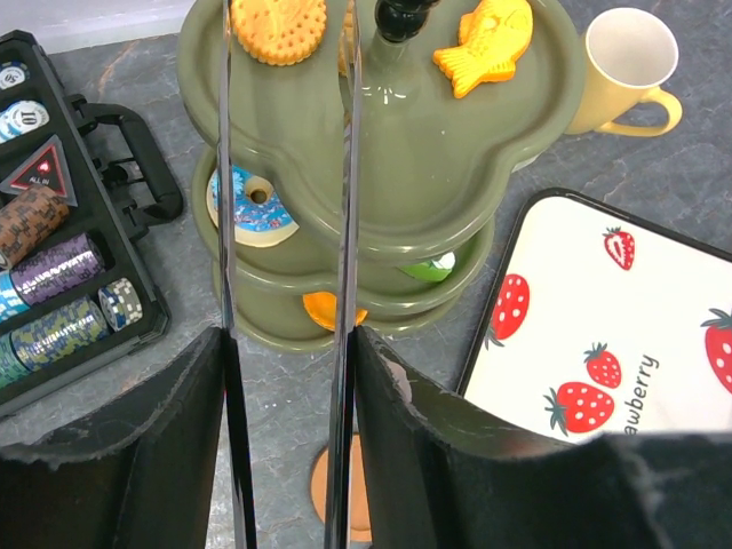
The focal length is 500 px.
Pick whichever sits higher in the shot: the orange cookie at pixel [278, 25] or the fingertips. the orange cookie at pixel [278, 25]
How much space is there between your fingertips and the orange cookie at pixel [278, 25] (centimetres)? around 17.2 centimeters
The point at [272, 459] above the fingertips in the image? no
